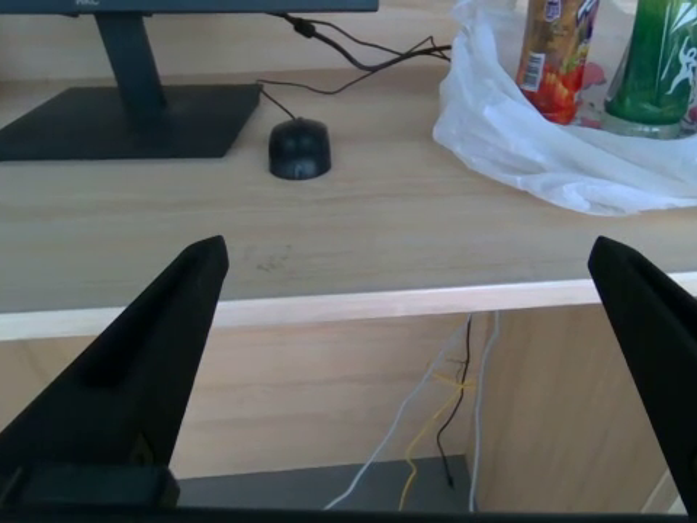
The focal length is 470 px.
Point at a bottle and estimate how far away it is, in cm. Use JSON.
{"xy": [649, 95], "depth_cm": 40.6}
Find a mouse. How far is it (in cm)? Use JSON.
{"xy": [298, 144], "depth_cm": 37.0}
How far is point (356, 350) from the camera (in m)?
0.91
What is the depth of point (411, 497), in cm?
105.8
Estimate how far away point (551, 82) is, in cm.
43.5
